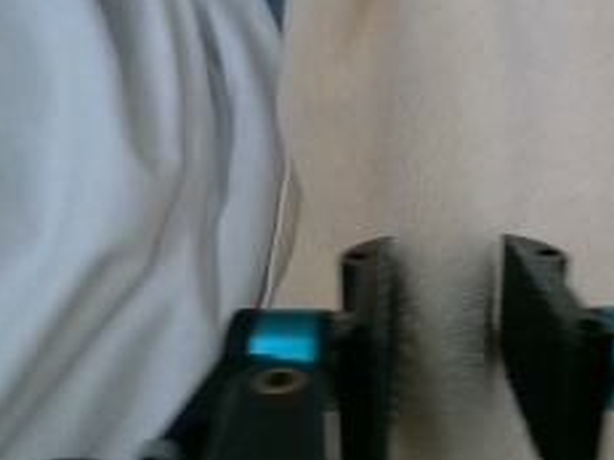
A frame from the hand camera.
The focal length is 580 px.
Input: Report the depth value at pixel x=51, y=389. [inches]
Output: The depth is 7 in.
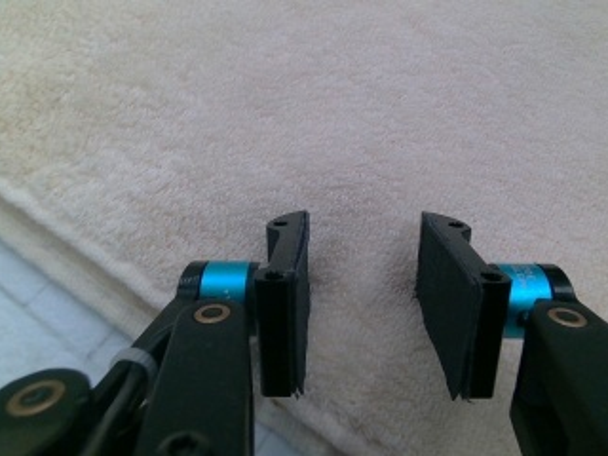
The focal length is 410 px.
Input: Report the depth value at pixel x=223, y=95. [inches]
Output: The depth is 6 in.
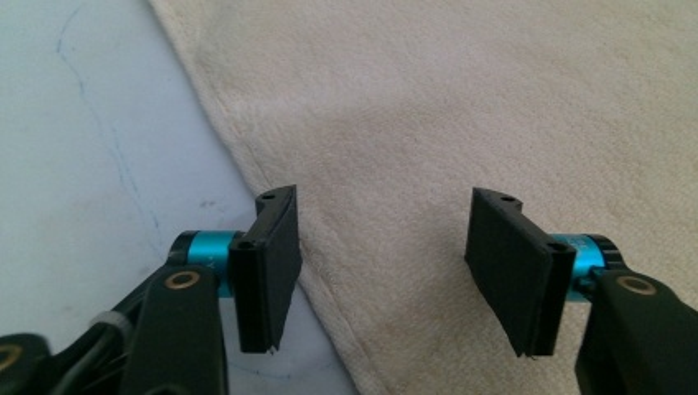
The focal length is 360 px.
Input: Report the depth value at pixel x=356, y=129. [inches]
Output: The depth is 5 in.
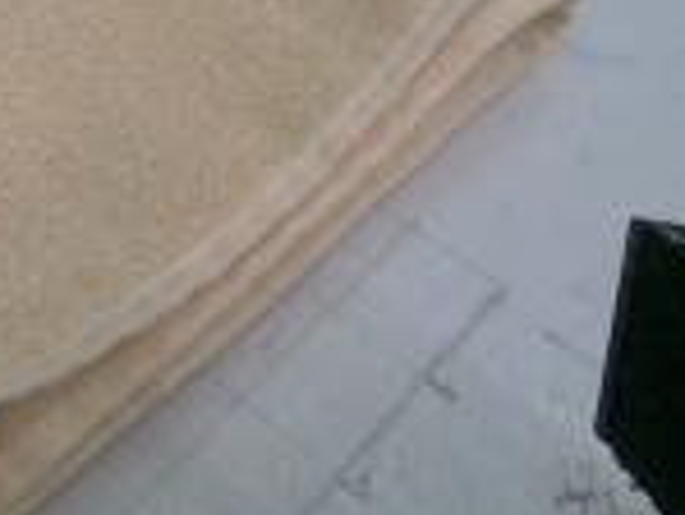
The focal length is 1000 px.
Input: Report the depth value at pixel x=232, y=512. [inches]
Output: The depth is 6 in.
